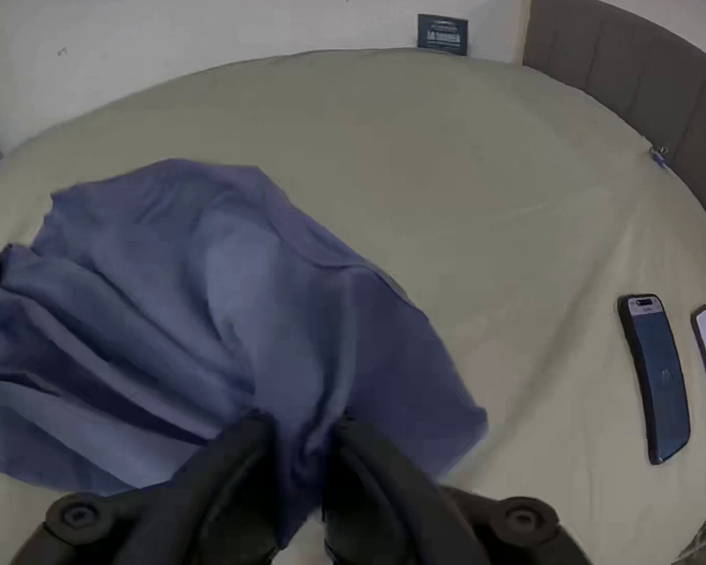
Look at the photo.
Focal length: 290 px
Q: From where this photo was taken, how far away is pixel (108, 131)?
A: about 0.409 m
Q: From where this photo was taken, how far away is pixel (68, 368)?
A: about 0.130 m
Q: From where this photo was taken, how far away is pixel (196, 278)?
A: about 0.172 m
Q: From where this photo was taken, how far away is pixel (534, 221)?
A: about 0.240 m
